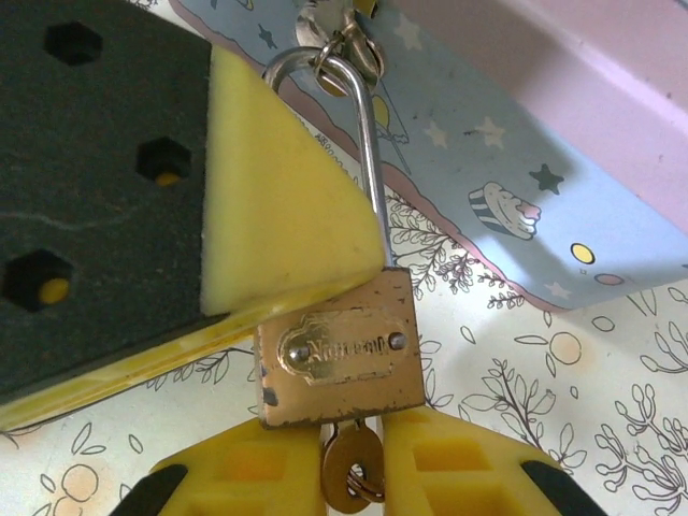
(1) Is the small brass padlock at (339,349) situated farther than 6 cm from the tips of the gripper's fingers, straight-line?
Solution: no
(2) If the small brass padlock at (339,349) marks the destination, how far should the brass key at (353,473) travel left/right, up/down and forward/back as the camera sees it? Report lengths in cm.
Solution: left 0.2 cm, then up 2.3 cm, then back 0.4 cm
